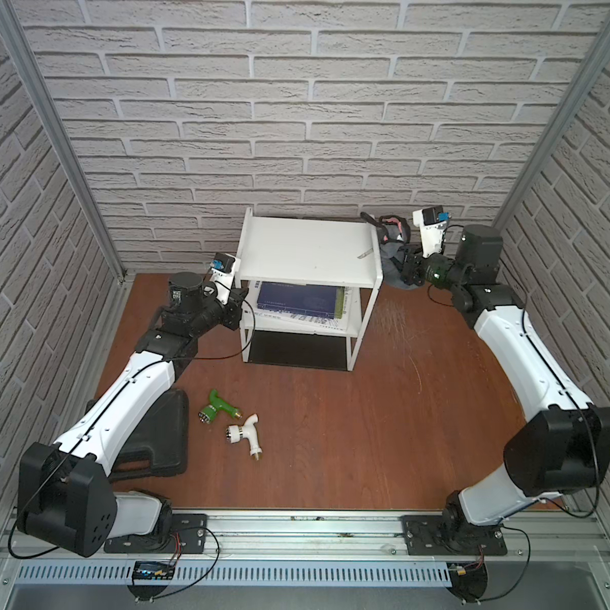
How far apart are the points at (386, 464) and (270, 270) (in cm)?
52.2
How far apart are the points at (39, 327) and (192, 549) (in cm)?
59.0
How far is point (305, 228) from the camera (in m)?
0.84
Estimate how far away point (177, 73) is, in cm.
80.2
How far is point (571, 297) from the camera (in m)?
0.84
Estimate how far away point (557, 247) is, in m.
0.89
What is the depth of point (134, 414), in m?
0.49
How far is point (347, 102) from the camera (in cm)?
85.1
